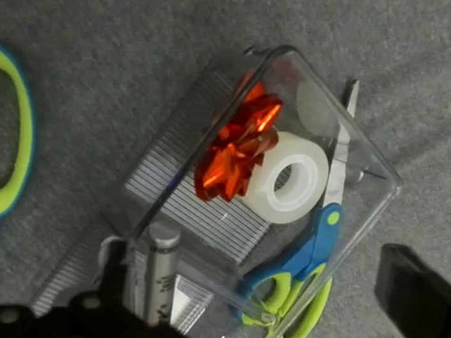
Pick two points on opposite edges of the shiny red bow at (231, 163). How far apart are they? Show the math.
Real size ~ 6.8 cm
Opposite edges: (206, 201), (277, 97)
Apparent size = sqrt((277 - 206)**2 + (201 - 97)**2) = 126 px
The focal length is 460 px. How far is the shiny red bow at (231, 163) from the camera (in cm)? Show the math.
Depth = focal length * real size / apparent size = 460 * 6.8 / 126 = 24.8 cm
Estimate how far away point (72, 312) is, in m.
0.11
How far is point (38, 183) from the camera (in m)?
0.24
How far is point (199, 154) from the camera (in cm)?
20.3
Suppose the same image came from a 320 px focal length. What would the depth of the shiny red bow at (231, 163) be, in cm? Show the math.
Depth = focal length * real size / apparent size = 320 * 6.8 / 126 = 17.3 cm
